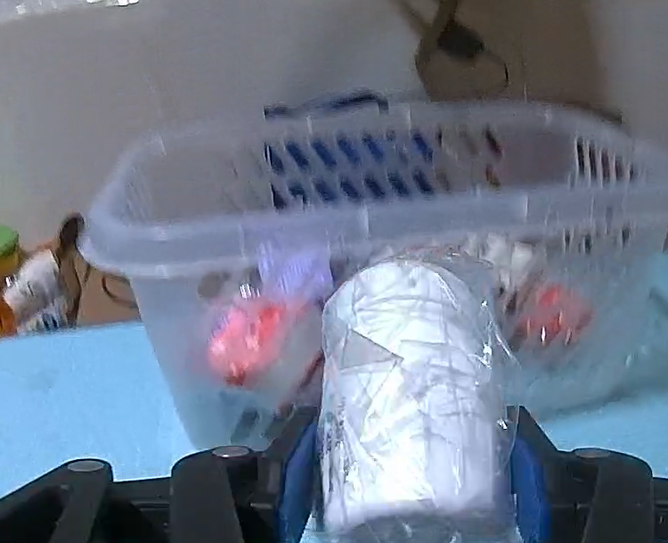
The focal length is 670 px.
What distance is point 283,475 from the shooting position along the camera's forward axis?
0.358 feet

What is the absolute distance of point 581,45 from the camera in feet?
3.479

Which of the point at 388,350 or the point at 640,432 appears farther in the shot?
the point at 640,432

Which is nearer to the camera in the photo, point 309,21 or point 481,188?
point 481,188

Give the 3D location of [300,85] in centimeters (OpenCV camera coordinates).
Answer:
(-5.8, -30.0, 104.8)

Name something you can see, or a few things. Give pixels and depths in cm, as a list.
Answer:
- blue worktop (54, 407): 36.1 cm
- basket (393, 210): 24.8 cm
- white roll (411, 407): 12.6 cm

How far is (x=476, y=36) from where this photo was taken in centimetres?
102.5

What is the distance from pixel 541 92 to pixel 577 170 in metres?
0.759

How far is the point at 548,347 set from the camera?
306 mm

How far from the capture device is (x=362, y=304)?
0.149 meters

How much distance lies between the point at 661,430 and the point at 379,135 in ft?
0.817

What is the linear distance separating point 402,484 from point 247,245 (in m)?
0.143

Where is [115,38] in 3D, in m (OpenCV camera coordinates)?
(-0.358, -0.369, 0.982)

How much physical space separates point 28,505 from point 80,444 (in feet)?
0.871

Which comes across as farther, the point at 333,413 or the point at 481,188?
the point at 481,188

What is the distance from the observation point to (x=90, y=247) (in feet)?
0.839

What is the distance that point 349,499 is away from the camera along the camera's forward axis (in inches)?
4.64

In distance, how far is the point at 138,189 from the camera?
33.9 centimetres
